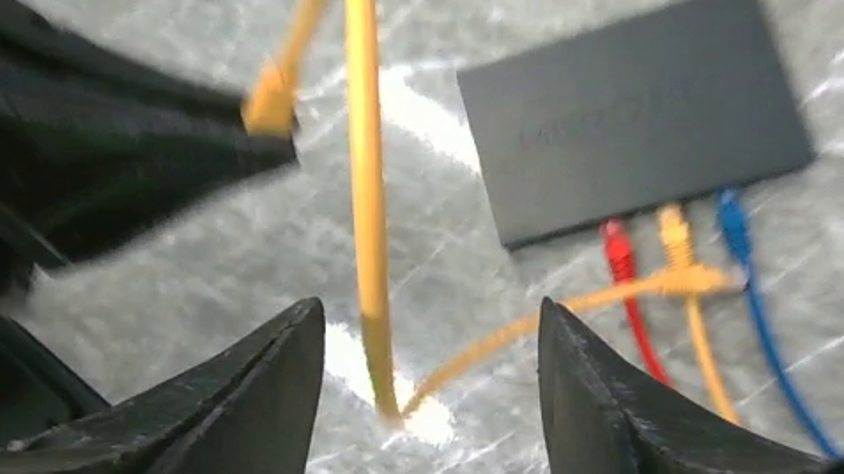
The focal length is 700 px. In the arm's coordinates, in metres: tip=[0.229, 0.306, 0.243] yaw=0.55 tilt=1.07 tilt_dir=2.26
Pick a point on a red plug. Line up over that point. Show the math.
Red plug: at (618, 244)
Going straight down, the gripper lands at: (549, 341)
Error right in the picture ≈ 0.037 m
Error up in the picture ≈ 0.047 m
Picture right, in the arm's axes = (cos(yaw), sin(yaw)) = (cos(0.55), sin(0.55)) = (0.853, 0.523)
Picture up, in the arm's axes = (-sin(yaw), cos(yaw)) = (-0.523, 0.853)
Move = error right × picture right + error up × picture up = 0.037 × (0.853, 0.523) + 0.047 × (-0.523, 0.853) = (0.007, 0.059) m
New position = tip + move = (0.229, 0.306) + (0.007, 0.059) = (0.236, 0.365) m
Distance to move = √(0.007² + 0.059²) = 0.059 m
Lined up before moving (within 0.02 m)? 0.059 ≥ 0.02, so no
